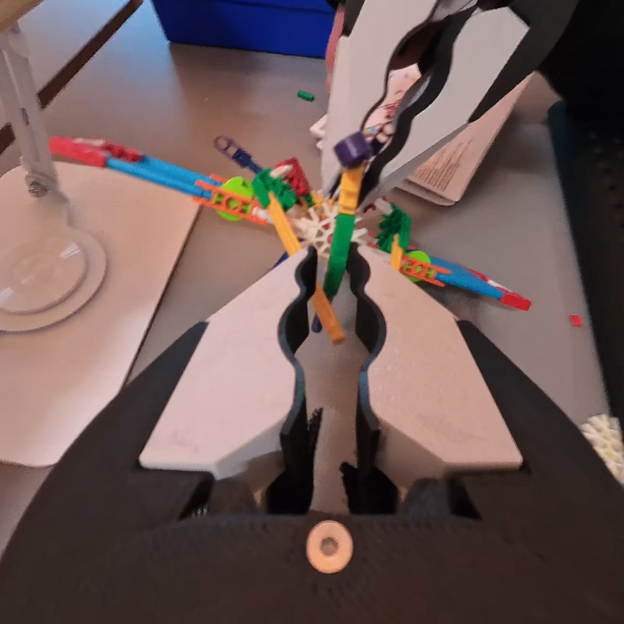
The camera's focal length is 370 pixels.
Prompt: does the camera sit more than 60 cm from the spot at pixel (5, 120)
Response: no

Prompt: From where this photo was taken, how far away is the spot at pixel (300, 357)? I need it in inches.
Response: 9.9 in

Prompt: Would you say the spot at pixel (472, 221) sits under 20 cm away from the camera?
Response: no

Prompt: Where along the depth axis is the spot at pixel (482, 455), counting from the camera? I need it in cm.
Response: 6.4 cm

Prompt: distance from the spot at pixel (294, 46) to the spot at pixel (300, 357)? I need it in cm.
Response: 36.7 cm

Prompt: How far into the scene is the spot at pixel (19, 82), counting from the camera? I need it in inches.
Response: 8.4 in

